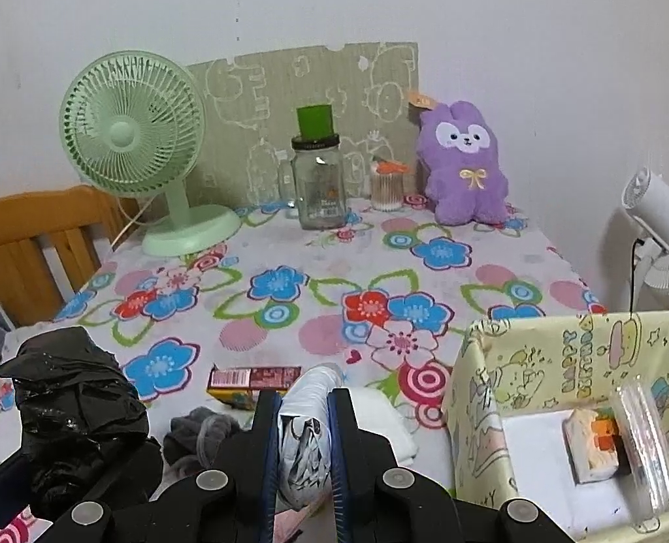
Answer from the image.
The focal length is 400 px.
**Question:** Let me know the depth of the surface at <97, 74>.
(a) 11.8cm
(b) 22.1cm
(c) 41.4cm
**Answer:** (c) 41.4cm

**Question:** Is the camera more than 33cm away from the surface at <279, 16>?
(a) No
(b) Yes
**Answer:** (b) Yes

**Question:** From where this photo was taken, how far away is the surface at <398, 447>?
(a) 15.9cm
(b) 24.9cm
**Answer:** (b) 24.9cm

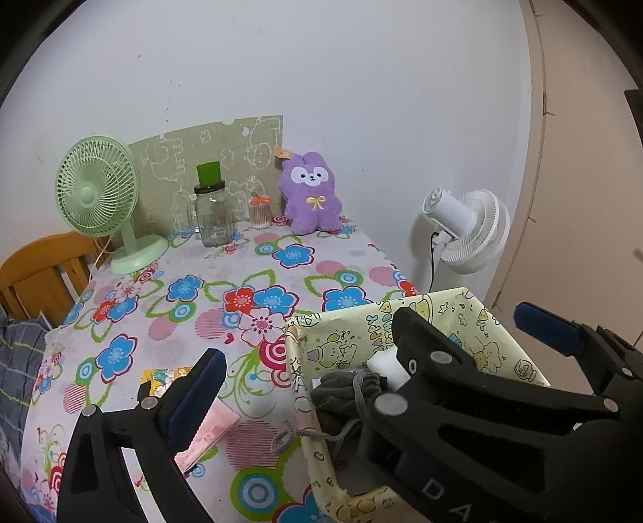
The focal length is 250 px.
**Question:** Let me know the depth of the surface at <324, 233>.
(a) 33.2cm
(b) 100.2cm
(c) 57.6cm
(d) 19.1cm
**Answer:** (c) 57.6cm

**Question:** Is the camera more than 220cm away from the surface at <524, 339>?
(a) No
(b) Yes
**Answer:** (a) No

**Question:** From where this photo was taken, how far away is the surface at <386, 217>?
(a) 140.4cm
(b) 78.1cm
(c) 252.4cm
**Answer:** (b) 78.1cm

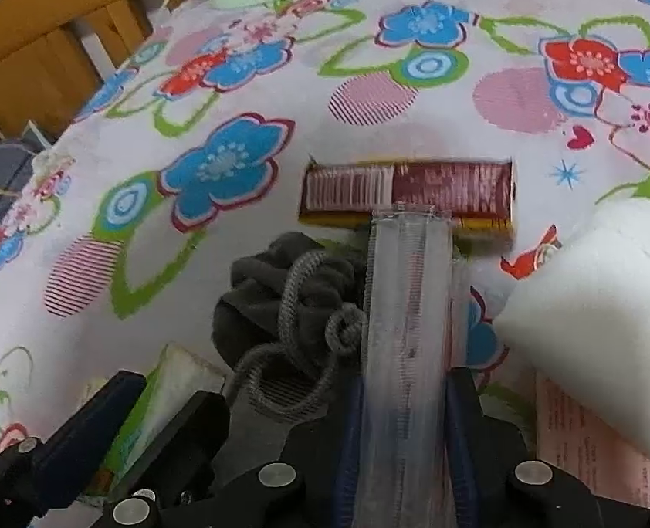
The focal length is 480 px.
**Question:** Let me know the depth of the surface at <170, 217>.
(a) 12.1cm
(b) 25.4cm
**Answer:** (b) 25.4cm

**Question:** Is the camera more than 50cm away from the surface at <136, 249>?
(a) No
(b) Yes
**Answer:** (a) No

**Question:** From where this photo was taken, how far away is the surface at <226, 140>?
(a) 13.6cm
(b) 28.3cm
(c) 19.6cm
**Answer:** (b) 28.3cm

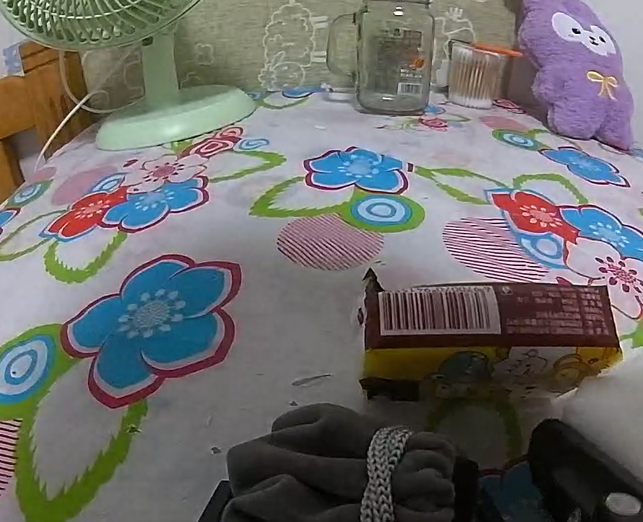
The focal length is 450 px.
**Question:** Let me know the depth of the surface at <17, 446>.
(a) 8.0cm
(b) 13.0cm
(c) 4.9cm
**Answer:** (b) 13.0cm

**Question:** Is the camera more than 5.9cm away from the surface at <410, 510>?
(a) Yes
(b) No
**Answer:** (a) Yes

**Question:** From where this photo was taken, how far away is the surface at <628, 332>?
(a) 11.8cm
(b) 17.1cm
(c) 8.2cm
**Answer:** (b) 17.1cm

